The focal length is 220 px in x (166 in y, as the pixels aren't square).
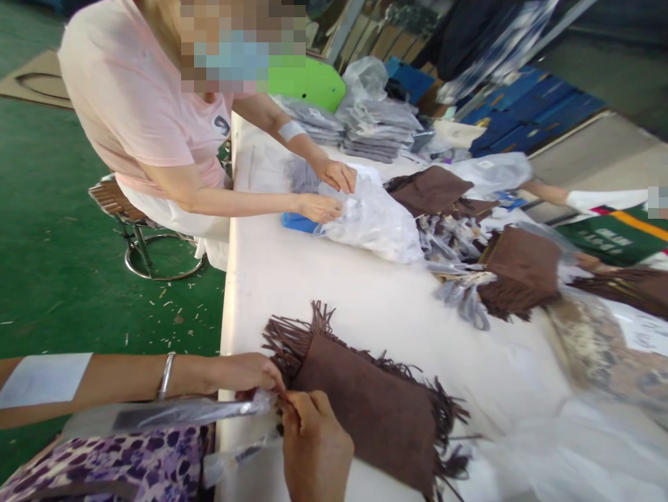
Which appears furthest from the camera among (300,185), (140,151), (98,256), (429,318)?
(98,256)

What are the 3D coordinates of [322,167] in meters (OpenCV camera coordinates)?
(-0.030, -0.257, 0.529)

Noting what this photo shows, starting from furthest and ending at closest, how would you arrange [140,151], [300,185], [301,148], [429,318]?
1. [300,185]
2. [429,318]
3. [301,148]
4. [140,151]

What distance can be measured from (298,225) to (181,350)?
918mm

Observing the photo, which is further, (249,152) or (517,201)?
(517,201)

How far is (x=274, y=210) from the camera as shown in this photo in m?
0.447

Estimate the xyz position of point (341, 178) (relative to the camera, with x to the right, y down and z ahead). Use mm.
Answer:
(12, -220, 530)

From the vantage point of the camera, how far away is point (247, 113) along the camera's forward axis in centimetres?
53.4

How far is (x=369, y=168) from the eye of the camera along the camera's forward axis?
997 mm

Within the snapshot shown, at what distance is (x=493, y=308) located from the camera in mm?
809

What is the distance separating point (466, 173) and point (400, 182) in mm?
560

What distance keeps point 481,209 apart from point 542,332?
0.550 metres

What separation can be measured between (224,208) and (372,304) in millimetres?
439

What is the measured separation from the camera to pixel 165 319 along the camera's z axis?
2.934 feet

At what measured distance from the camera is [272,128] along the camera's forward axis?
571 mm

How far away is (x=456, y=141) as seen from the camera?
151.5 cm

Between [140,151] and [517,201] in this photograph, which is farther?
[517,201]

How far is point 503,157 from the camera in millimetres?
1313

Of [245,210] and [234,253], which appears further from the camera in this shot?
[234,253]

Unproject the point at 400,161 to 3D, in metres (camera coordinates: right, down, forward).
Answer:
(0.351, -0.656, 1.370)

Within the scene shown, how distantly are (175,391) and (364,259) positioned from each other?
0.548m

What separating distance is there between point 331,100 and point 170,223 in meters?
1.012

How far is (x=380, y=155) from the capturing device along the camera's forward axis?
3.947 ft
